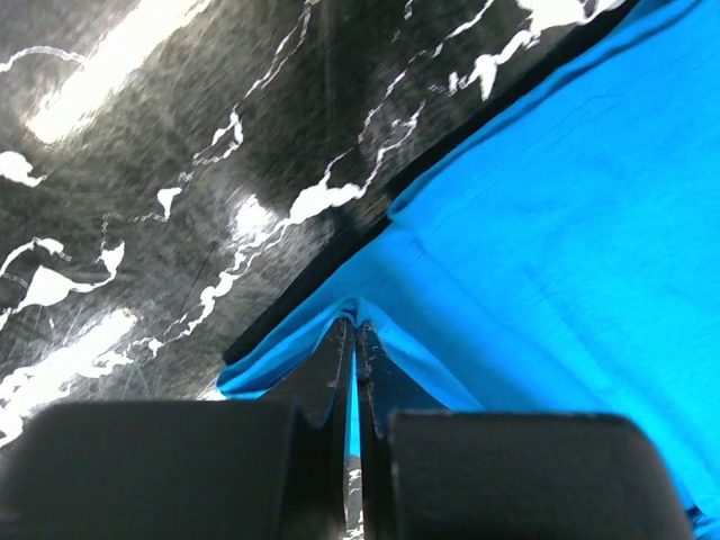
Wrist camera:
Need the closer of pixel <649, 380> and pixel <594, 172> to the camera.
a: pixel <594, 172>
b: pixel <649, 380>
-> a
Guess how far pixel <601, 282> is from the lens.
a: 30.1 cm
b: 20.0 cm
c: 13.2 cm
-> b
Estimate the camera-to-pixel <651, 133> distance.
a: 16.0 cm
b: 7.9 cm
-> a
